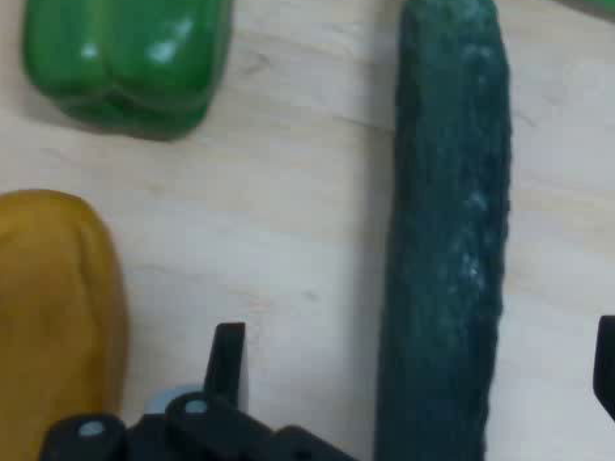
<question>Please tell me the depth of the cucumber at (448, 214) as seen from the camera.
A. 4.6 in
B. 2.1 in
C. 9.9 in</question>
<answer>C</answer>
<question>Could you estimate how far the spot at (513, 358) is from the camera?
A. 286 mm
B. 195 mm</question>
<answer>A</answer>
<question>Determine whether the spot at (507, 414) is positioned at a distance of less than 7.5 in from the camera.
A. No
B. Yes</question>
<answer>A</answer>
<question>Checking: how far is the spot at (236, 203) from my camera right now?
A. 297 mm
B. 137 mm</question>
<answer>A</answer>
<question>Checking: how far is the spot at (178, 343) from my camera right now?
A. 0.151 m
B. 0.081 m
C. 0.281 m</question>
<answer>C</answer>
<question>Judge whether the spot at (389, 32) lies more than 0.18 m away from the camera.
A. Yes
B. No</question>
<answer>A</answer>
